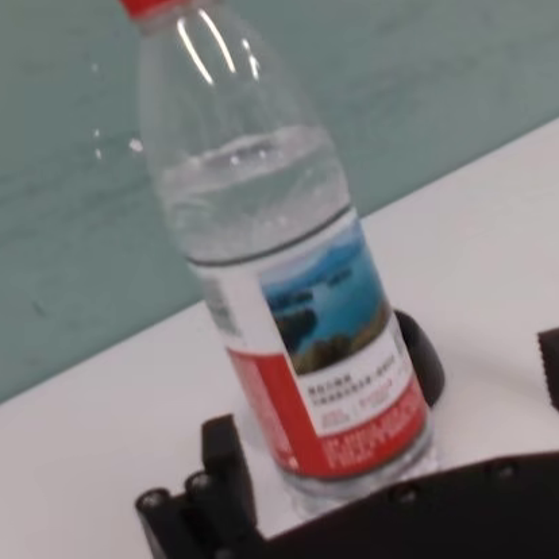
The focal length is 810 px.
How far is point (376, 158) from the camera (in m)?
0.619
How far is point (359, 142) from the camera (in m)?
0.611
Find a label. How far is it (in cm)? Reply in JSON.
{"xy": [303, 316], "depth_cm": 26.4}
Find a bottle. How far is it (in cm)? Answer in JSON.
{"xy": [249, 181], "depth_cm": 25.2}
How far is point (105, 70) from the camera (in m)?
0.534
